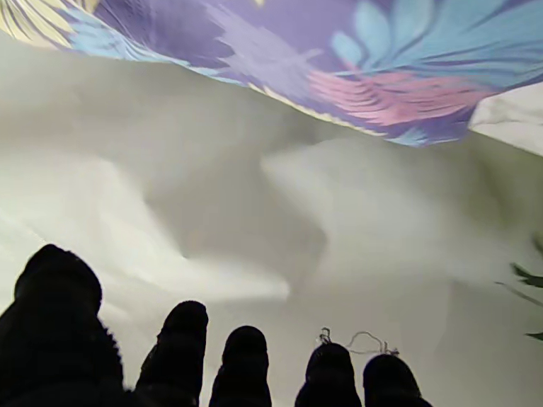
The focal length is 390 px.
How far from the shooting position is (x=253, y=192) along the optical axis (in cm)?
72.1

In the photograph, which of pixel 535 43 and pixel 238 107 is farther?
pixel 238 107

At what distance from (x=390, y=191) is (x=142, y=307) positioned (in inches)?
20.19

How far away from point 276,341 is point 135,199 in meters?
0.366

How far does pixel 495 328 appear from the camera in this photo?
66.4cm

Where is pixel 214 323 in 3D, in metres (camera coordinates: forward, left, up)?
(0.723, 0.109, -0.229)

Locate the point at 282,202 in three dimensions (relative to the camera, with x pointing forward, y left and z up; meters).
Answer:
(0.728, -0.019, 0.002)

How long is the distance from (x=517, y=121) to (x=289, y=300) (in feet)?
1.537

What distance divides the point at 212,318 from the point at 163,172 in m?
0.289

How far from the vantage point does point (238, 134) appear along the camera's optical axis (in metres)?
0.706

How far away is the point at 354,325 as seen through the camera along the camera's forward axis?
700 millimetres

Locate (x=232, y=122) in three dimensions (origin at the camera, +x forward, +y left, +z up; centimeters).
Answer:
(69.8, 7.2, 14.5)

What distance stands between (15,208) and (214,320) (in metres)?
0.430

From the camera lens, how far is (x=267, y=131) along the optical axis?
2.357 ft

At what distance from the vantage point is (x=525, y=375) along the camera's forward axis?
0.635 meters

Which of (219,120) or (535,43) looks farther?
(219,120)

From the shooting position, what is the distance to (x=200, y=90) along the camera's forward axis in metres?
0.678

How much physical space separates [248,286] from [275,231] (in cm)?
11.5

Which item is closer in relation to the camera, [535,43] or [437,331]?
[535,43]

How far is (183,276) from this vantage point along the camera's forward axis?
2.330ft

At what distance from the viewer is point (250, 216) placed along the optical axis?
717 millimetres
